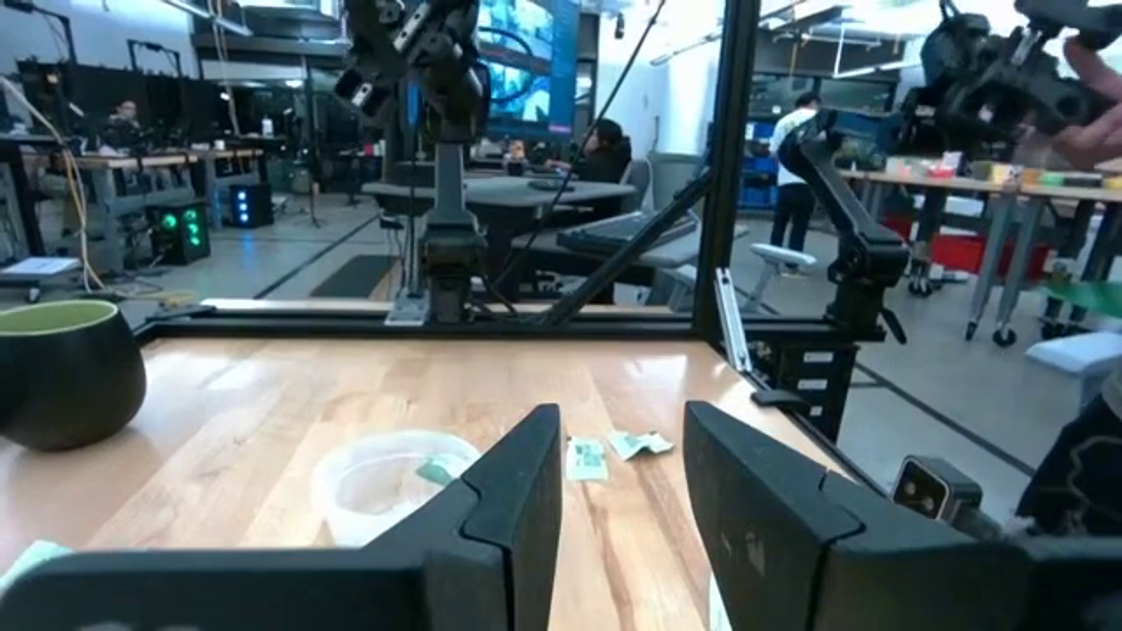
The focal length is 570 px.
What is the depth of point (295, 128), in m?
4.991
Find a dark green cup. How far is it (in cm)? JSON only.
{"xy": [63, 372], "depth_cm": 42.5}
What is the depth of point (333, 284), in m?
3.707
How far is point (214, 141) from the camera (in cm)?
448.7
